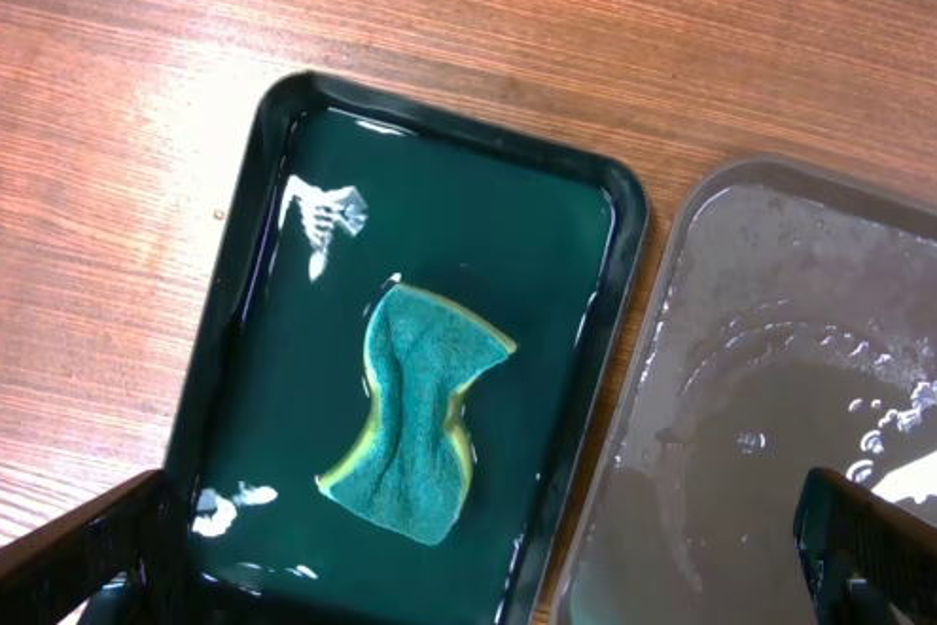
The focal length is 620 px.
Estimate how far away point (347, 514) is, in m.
0.325
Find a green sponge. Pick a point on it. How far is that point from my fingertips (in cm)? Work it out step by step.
Where the fingertips would meet: pixel (486, 503), depth ≈ 9.5 cm
Green sponge: pixel (400, 480), depth ≈ 29.8 cm
Ahead = object depth - fingertip depth = 29.8 - 9.5 = 20.3 cm
Right of the fingertips ≈ -4.4 cm
Down from the fingertips ≈ 6.0 cm
Straight-line distance = √(ahead² + right² + down²) = √(20.3² + (-4.4)² + 6.0²) = 21.6 cm
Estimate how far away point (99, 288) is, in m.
0.319
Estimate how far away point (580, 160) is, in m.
0.304
